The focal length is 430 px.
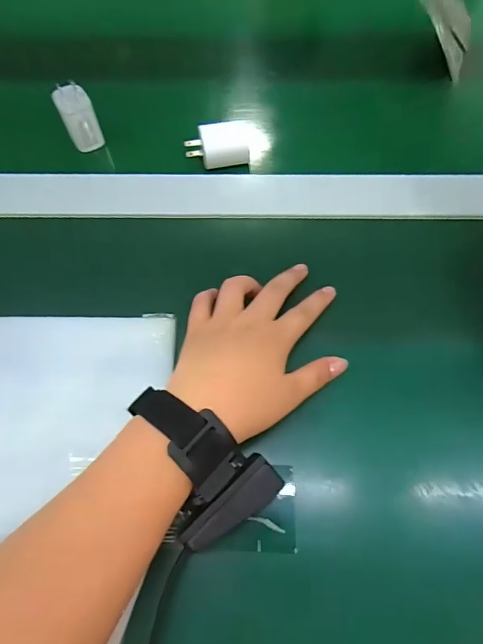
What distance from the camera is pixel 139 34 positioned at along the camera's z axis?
2.036ft

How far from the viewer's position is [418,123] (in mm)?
508

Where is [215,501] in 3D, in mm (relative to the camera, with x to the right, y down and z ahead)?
(-16, 109, 259)

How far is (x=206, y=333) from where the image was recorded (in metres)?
0.309

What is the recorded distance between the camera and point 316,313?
33.7 cm

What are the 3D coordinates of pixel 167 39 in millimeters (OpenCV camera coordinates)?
(-112, -428, 644)

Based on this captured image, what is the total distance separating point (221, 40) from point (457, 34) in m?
0.357

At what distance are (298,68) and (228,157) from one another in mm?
414

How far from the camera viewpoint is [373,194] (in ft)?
1.414

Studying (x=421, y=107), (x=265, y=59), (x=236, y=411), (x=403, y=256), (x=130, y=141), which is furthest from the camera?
(x=265, y=59)

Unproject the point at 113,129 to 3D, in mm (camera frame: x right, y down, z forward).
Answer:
(-187, -282, 622)

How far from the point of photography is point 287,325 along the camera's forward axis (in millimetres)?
320

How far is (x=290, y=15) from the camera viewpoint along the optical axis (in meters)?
0.678

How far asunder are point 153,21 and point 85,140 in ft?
1.036

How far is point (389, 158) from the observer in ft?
1.756

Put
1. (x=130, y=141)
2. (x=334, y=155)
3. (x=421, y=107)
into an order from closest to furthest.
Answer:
1. (x=421, y=107)
2. (x=334, y=155)
3. (x=130, y=141)

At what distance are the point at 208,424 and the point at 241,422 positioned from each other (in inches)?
1.63

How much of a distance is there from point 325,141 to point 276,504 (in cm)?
45.5

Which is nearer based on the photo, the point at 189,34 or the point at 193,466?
the point at 193,466

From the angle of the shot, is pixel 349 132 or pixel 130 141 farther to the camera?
pixel 130 141

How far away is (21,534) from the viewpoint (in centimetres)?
23.5

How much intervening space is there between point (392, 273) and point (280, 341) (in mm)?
182
